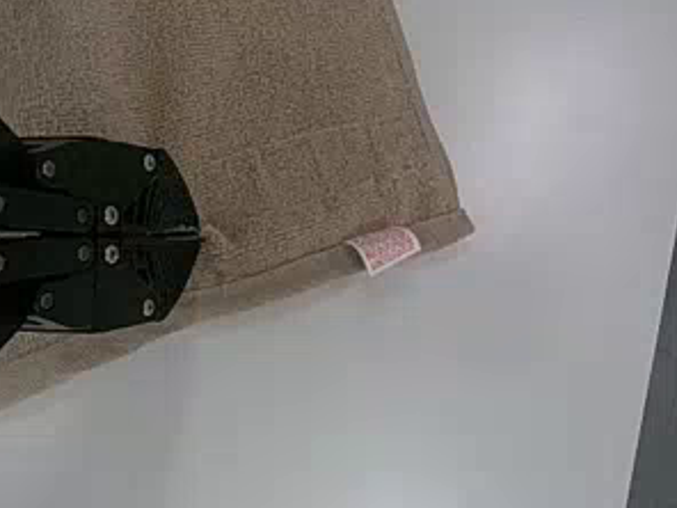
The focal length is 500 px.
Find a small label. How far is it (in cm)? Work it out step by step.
Location: (385, 248)
Opposite edges: (378, 231), (394, 264)
Apparent size = sqrt((394 - 378)^2 + (264 - 231)^2) = 37 px
Real size: about 1.8 cm
Depth = focal length * real size / apparent size = 500 * 1.8 / 37 = 24.3 cm
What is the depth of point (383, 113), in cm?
25.6
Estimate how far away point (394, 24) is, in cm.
26.7
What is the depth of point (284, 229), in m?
0.227
